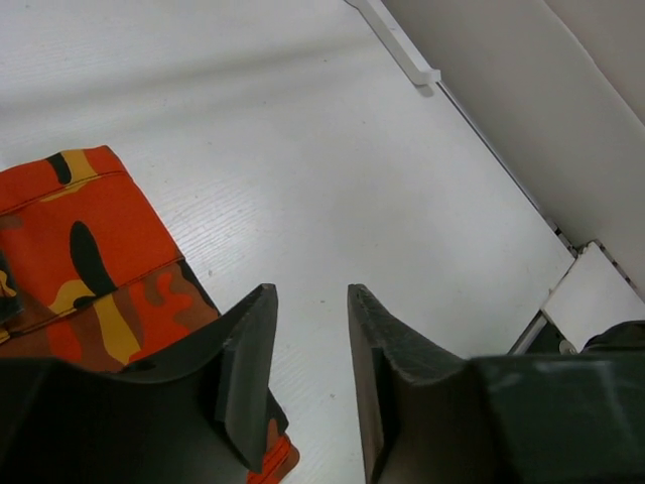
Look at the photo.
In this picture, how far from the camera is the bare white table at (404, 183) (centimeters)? 46.6 centimeters from the camera.
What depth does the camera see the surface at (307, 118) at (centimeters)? It's 44.1 centimeters away.
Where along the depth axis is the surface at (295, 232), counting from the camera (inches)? The surface at (295, 232) sits about 14.8 inches away.
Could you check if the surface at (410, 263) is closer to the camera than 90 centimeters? yes
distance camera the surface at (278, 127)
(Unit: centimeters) Estimated at 41.8 centimeters.
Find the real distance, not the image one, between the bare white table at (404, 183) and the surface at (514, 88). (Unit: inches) I get 10.0 inches.
